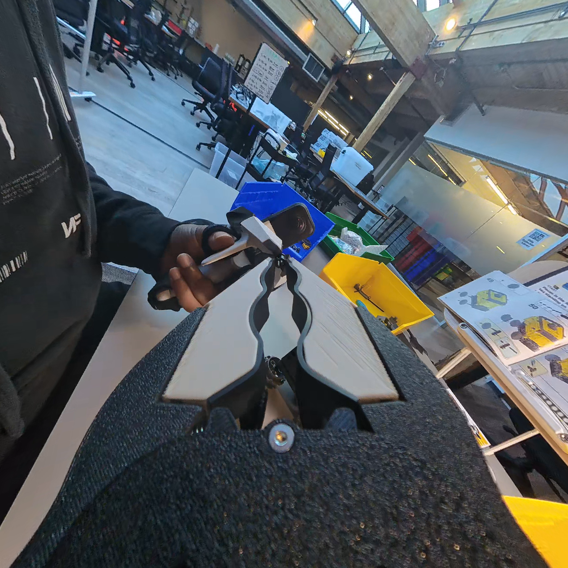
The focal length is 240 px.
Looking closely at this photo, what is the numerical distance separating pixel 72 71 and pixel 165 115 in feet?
3.42

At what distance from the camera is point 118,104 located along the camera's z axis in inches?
104.53

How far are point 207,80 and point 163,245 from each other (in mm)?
5059

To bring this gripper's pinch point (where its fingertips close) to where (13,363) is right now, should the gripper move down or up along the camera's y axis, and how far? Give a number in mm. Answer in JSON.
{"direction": "down", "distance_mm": 63}

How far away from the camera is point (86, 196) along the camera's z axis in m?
0.21

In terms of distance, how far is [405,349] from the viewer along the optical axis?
3.06 inches

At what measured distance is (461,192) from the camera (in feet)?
14.56

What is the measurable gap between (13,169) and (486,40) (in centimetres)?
570.2

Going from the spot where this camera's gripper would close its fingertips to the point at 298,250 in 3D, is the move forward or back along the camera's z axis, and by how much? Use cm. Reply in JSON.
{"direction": "forward", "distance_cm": 51.3}

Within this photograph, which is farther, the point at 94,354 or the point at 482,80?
the point at 482,80

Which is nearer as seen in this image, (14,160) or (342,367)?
(342,367)

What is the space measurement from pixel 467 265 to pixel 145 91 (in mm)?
5858

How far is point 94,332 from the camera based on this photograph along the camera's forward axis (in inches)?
9.52

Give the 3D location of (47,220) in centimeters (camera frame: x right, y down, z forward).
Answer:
(-17.0, -4.6, 17.2)

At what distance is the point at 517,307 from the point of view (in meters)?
0.43

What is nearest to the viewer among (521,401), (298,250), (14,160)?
(14,160)

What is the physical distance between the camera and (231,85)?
311.5 centimetres

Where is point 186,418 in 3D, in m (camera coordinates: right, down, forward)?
(-0.024, 0.033, 0.059)

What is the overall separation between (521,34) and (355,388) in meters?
5.29

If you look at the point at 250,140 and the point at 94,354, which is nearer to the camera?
the point at 94,354

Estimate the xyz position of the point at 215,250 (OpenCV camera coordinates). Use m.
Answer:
(-0.059, -0.029, 0.206)

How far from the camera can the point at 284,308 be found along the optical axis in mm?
455

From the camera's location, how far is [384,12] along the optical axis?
405.2 cm

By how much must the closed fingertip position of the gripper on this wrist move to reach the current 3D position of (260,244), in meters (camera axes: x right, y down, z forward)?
(-0.017, -0.014, 0.017)

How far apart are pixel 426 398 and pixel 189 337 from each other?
74mm

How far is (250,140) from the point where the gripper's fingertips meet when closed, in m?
2.91

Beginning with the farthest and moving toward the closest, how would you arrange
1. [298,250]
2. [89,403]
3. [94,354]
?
1. [298,250]
2. [94,354]
3. [89,403]
